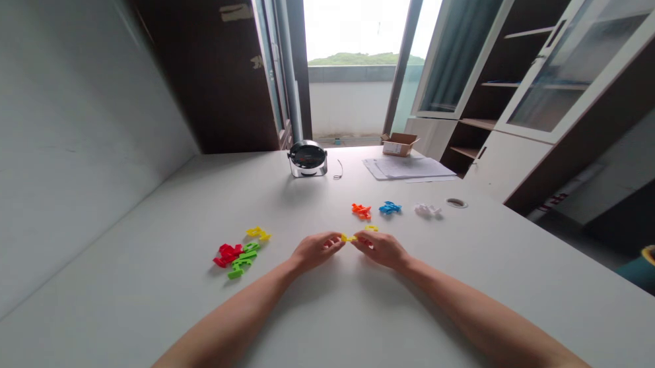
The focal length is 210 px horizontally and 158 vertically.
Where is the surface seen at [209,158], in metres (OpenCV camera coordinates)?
(-0.616, -0.175, 1.075)

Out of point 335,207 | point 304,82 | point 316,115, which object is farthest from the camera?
point 316,115

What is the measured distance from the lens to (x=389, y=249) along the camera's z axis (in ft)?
1.378

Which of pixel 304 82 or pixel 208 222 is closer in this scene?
pixel 208 222

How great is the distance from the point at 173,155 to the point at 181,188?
269 mm

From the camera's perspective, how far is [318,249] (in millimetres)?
427

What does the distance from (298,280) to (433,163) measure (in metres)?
0.888

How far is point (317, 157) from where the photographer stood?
804 mm

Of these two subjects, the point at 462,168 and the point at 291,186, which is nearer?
the point at 291,186

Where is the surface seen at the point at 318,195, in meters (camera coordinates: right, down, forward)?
(-0.031, 0.057, 0.731)

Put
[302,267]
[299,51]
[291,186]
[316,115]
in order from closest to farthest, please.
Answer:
[302,267]
[291,186]
[299,51]
[316,115]

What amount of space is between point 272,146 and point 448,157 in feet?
5.502

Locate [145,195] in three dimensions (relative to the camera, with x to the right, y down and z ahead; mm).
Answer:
(-654, 56, 727)

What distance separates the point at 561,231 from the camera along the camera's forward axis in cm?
166.9

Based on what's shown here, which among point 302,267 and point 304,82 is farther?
point 304,82

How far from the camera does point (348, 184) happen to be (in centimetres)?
80.0

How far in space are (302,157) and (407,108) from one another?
1793 millimetres

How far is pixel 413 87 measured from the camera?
82.17 inches

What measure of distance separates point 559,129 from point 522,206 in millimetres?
717

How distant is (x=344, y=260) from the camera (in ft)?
1.501

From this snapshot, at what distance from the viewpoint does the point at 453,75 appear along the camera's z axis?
177.3 centimetres

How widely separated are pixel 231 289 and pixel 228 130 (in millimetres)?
980

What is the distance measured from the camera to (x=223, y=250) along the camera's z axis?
0.487 metres
